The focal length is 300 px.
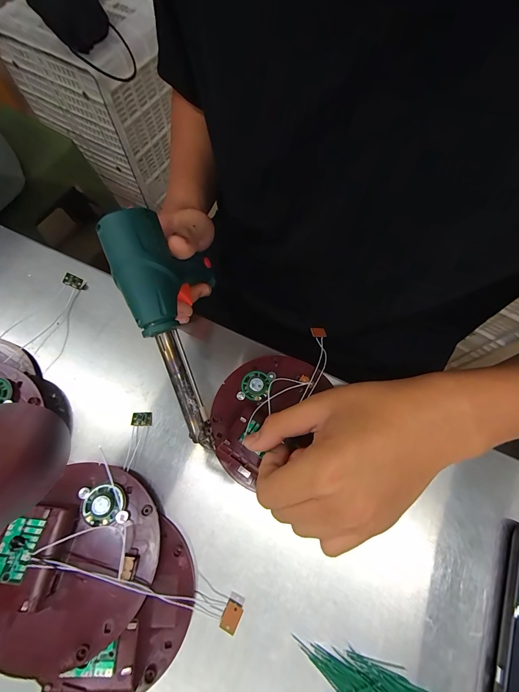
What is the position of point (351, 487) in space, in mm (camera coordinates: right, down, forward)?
(51, 79, 164)

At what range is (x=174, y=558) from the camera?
231mm

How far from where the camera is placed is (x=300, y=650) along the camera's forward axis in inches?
8.63

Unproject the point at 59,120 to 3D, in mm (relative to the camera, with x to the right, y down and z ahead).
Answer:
(-637, -718, 940)

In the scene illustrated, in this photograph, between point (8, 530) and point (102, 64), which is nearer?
point (8, 530)

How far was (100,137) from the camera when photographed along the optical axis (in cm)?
90.3

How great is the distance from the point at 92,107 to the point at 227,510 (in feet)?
3.525

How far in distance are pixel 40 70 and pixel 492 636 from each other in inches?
53.19

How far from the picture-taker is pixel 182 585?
225 millimetres

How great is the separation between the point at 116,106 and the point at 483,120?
889mm

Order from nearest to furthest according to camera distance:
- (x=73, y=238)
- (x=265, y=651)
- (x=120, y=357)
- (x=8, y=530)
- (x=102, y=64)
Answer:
(x=8, y=530) → (x=265, y=651) → (x=120, y=357) → (x=102, y=64) → (x=73, y=238)

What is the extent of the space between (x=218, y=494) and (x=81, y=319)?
22.2cm

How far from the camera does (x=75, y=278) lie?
310mm

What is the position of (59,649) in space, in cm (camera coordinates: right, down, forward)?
(-12.9, 19.6, 19.0)

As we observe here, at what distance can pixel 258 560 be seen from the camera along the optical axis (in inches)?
9.36

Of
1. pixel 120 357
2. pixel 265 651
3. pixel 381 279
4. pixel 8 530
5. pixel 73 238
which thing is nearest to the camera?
pixel 8 530

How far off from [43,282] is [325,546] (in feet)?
1.209

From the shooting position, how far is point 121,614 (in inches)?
7.99

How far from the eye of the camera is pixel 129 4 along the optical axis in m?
0.818

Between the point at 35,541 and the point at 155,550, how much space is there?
0.079 meters

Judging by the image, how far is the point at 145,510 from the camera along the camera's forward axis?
0.232 meters
